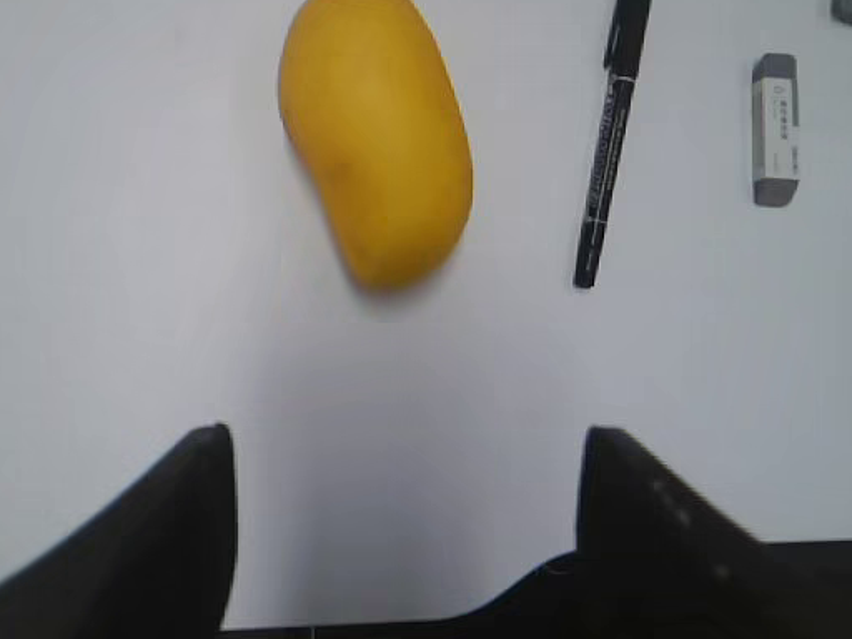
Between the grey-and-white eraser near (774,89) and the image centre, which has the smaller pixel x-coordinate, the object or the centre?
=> The centre
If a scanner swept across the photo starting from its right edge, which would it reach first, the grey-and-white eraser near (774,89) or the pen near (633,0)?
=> The grey-and-white eraser
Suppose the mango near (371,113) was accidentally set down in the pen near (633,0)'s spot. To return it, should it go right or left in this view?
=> Left
